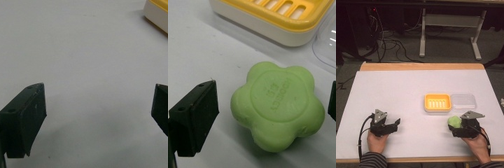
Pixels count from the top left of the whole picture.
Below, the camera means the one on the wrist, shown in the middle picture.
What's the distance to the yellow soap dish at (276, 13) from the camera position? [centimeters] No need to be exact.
~14 centimeters
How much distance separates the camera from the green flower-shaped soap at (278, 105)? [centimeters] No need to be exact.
~10 centimeters
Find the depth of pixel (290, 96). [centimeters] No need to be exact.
~10 centimeters
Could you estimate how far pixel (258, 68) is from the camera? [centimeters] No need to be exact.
~11 centimeters
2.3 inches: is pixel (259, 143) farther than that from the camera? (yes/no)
yes
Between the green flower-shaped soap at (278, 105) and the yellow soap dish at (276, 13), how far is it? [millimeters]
~87 millimeters
